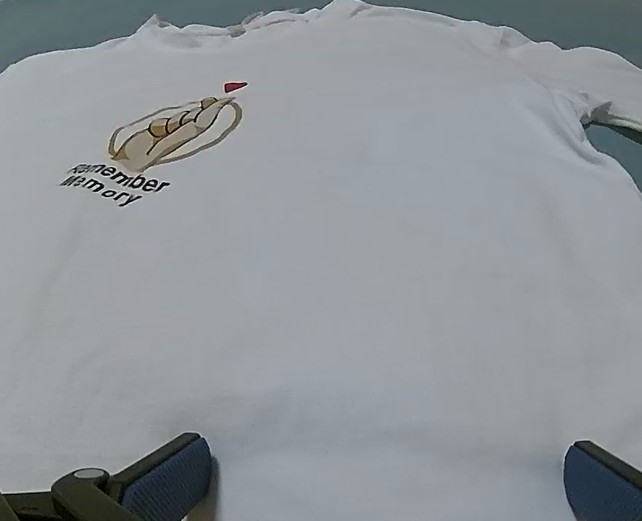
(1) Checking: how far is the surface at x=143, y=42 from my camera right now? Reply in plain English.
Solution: Looks like 437 mm.
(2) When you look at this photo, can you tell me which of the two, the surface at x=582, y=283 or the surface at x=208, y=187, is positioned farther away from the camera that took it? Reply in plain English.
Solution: That would be the surface at x=208, y=187.
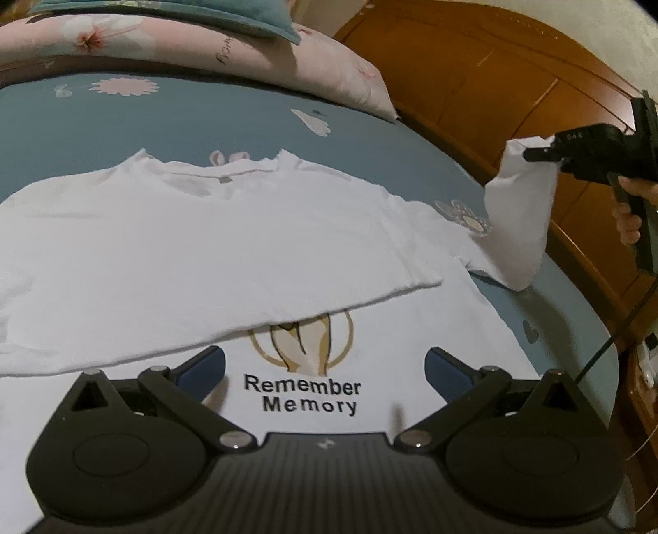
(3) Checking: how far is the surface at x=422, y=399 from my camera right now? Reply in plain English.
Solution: Looks like 199 mm.
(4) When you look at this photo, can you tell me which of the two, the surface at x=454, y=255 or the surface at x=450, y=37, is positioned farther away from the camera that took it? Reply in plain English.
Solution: That would be the surface at x=450, y=37.
